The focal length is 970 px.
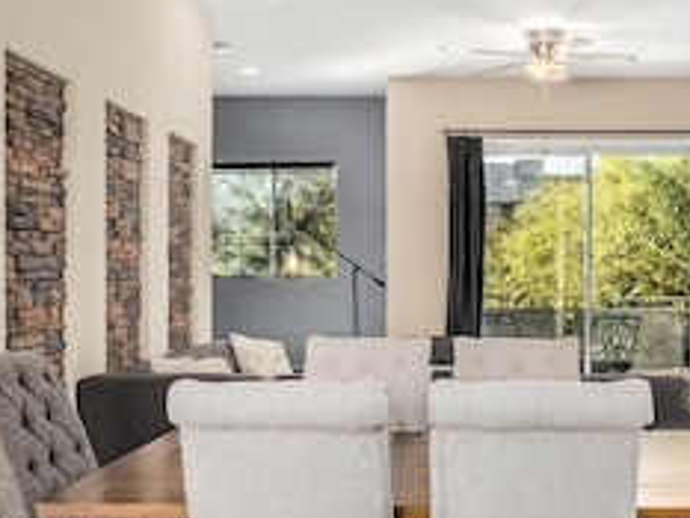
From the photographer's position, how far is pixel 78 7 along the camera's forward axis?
4186 mm

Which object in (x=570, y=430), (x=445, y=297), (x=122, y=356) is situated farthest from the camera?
(x=445, y=297)

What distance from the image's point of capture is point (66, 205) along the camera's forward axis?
13.7 feet

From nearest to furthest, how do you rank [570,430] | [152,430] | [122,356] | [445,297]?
[570,430], [152,430], [122,356], [445,297]

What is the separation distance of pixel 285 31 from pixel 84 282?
9.37 feet

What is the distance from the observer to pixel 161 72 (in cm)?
532

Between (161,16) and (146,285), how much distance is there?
143cm

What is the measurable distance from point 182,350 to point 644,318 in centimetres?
426

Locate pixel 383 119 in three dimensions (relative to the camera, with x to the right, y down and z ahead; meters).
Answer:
(0.37, -1.25, 8.75)

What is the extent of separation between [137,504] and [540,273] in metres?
6.38

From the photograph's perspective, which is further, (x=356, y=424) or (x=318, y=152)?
(x=318, y=152)

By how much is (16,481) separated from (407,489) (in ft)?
3.04

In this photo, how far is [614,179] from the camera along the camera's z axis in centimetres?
812

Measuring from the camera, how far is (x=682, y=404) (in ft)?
13.7

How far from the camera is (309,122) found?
8841 mm

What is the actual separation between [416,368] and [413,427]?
0.23 m

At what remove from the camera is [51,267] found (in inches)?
159

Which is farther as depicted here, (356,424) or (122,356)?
(122,356)

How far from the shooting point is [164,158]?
5.40m

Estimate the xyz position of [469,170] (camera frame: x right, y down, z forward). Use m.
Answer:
(1.05, -0.74, 7.97)

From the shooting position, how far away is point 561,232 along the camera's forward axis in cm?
816

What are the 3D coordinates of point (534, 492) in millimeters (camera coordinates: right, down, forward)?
(380, 463, 1902)

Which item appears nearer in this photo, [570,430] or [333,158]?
[570,430]
